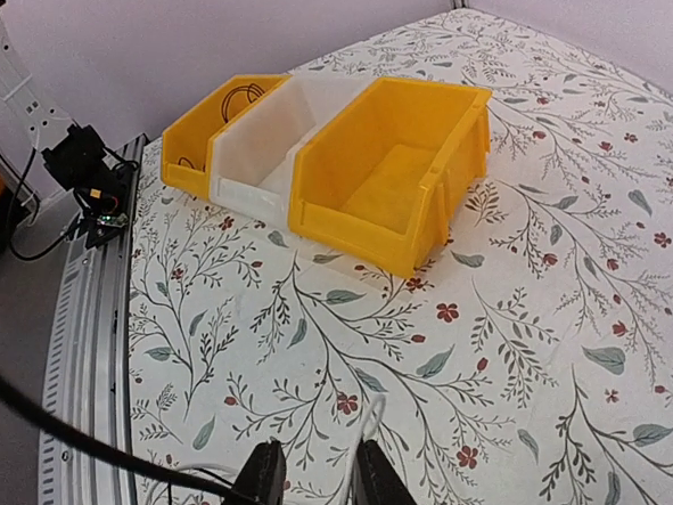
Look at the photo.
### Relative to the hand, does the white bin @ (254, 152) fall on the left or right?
Hmm, left.

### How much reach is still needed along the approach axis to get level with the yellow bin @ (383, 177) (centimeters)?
31.0 centimeters in the pointing direction.

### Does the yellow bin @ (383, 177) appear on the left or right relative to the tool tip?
It's right for the yellow bin @ (383, 177).

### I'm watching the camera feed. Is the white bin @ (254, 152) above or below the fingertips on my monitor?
The white bin @ (254, 152) appears above the fingertips in the picture.

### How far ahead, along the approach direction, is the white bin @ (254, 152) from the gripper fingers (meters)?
Approx. 0.365 meters.

